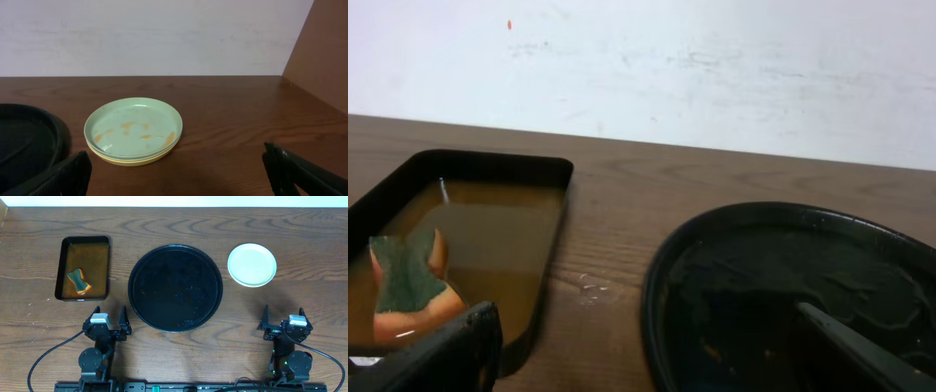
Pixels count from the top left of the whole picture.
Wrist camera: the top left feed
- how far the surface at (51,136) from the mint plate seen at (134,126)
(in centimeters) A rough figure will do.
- 16 centimeters.
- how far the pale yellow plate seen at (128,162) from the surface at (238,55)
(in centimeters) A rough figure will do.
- 53 centimeters.
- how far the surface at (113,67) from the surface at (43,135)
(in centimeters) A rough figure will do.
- 31 centimeters.
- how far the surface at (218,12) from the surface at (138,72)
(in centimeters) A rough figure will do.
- 32 centimeters.
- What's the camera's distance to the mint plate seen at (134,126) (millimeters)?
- 357 millimeters.
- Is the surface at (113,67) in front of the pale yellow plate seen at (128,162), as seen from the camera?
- Nope.
